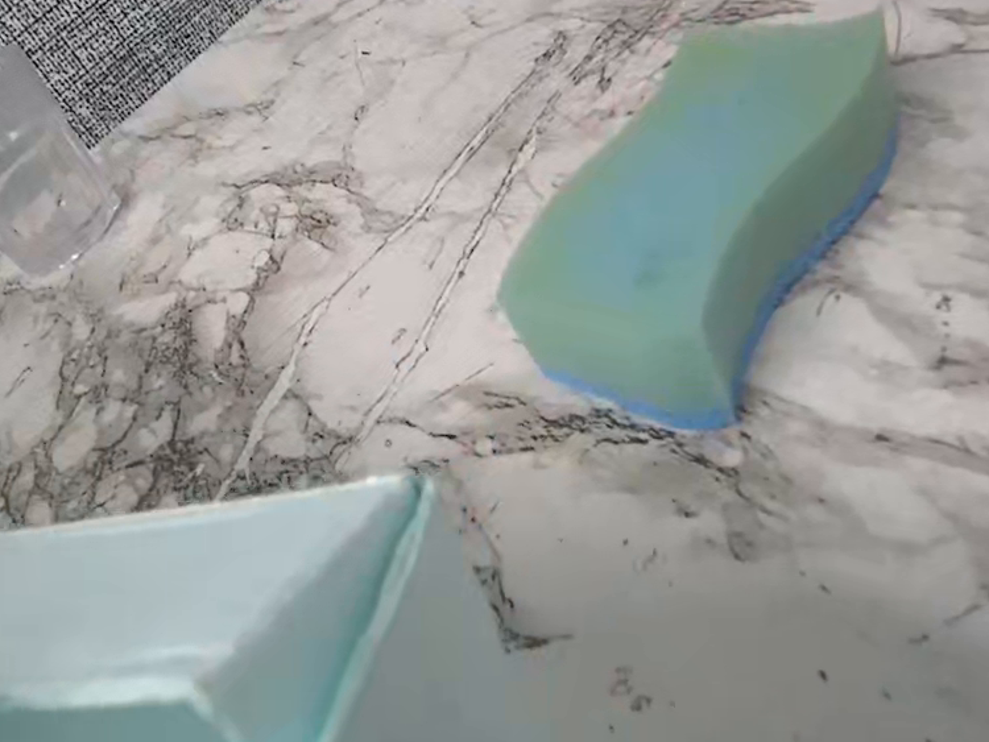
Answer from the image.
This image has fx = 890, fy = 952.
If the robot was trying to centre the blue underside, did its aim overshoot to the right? No.
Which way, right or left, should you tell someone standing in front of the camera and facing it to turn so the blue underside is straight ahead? Left.
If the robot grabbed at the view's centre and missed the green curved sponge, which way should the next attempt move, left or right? Right.
